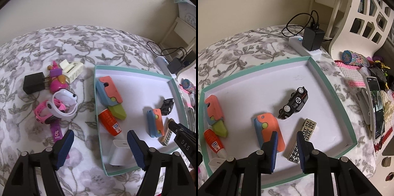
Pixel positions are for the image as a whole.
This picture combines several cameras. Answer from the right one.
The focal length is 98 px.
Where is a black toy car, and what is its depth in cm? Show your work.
Location: (294, 103)
Edge pixels: (282, 119), (305, 88)
Size in the image = sqrt((305 - 282)^2 + (119 - 88)^2) = 39 px
True size ≈ 6.9 cm
Depth = focal length * true size / size in the image = 98 * 6.9 / 39 = 17.3 cm
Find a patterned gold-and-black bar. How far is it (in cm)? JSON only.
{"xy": [309, 127], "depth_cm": 16.2}
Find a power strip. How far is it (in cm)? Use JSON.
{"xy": [312, 54], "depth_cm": 22.7}
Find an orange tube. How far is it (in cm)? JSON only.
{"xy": [214, 143], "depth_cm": 13.8}
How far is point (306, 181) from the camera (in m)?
0.141
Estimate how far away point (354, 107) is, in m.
0.203
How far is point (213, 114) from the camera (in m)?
0.159
